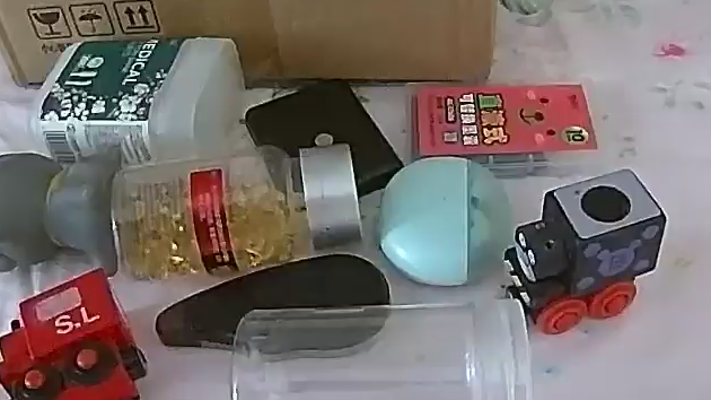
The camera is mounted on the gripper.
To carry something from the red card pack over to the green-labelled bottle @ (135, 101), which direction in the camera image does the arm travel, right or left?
left
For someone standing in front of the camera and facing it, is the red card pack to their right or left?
left
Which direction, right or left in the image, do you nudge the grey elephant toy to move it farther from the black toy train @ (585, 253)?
left
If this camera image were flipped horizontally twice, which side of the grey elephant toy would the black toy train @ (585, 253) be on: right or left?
right
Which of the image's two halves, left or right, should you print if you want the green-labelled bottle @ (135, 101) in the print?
left
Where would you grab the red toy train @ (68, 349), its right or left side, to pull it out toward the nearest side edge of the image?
left
